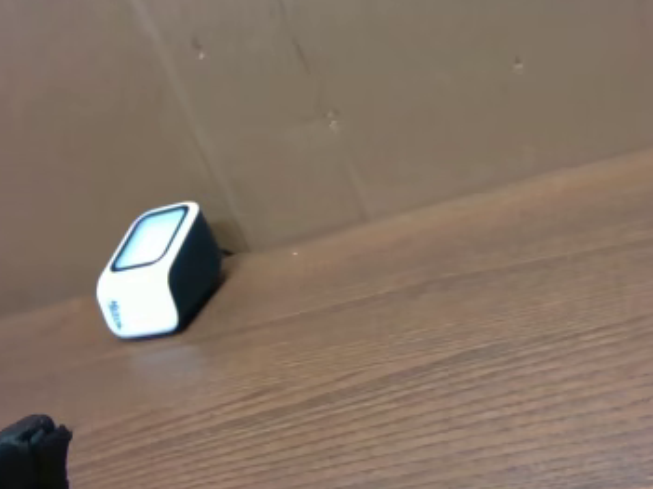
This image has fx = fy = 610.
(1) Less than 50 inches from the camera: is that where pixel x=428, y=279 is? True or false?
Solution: True.
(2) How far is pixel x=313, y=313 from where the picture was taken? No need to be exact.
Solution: 21 inches.
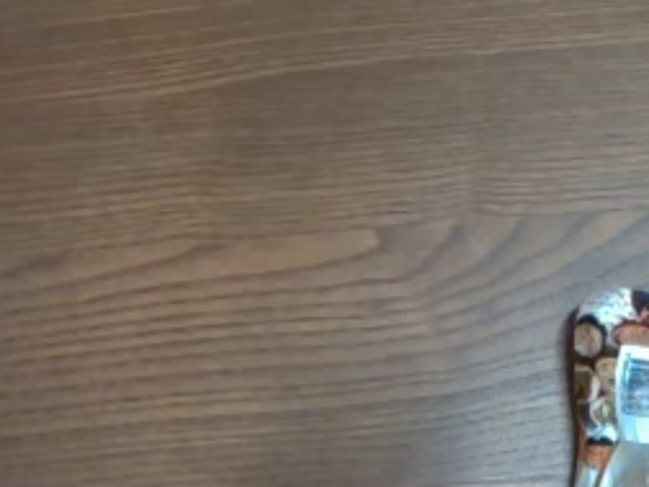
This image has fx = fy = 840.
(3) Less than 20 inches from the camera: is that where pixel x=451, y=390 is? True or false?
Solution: True.
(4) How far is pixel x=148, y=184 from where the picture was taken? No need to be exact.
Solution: 17 inches.
